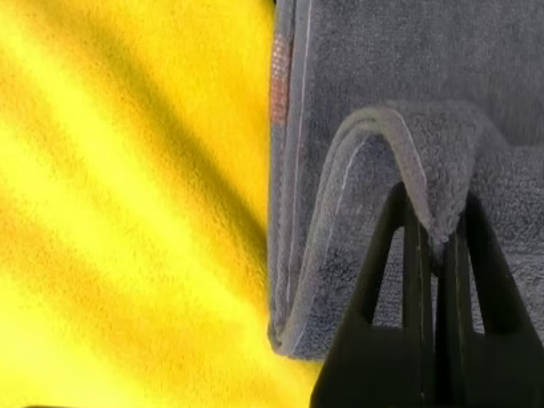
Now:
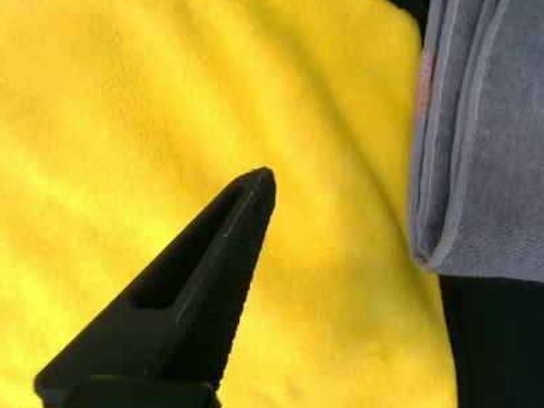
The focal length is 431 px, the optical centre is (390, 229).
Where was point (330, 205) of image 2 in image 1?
[189, 249]
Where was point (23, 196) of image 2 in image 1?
out of view
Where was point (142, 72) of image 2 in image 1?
out of view
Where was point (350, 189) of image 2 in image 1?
[212, 227]
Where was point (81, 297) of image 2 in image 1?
out of view
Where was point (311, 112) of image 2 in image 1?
[142, 132]
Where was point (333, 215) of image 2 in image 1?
[195, 262]
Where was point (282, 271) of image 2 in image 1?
[141, 336]
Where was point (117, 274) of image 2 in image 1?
out of view
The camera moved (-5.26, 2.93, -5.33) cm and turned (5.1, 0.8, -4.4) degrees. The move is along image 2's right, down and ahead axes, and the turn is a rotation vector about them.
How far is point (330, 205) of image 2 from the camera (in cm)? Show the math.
In image 1: (189, 249)
Lens distortion: small
Without the rotation = (189, 249) rotated by (-5.1, -0.8, 4.4) degrees = (178, 272)
Disparity in x = 178 − 330 = -152 px
Pixels from centre = 178 − 390 = -212 px
Depth = (focal length × move right − pixels from centre × move ahead) / disparity = (431 × (-5.26) − (-212) × (-5.33)) / (-152) = (-2267.06 − 1129.96) / (-152) = -3397.02 / (-152) = 22.3 cm
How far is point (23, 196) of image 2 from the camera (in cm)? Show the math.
In image 1: out of view, so can't triangulate
Estimated depth ≈ 19.9 cm
